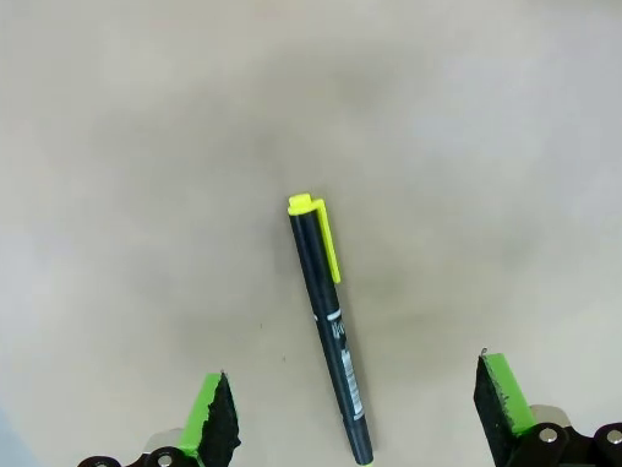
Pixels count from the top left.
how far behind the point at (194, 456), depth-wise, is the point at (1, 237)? 9.0cm
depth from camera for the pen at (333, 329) 17.3cm
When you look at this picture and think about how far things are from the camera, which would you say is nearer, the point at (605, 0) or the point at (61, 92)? The point at (605, 0)
